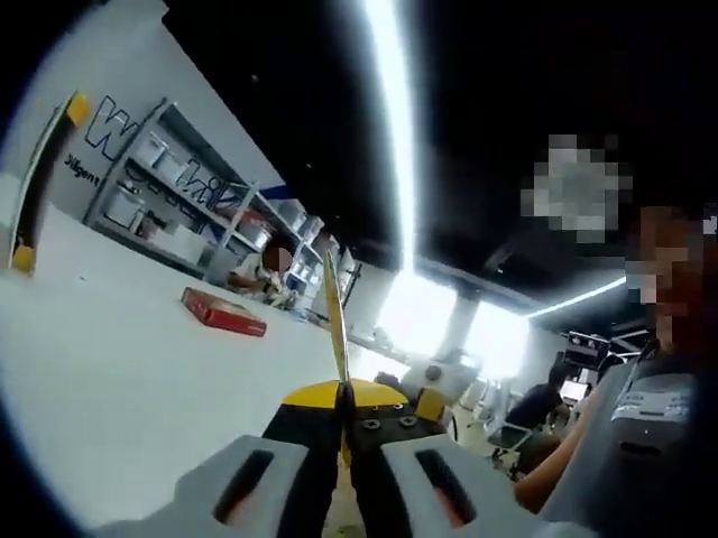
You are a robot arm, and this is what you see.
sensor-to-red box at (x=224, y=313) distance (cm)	55
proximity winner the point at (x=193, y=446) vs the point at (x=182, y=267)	point at (x=193, y=446)
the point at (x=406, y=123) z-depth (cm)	180
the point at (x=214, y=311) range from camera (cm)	52
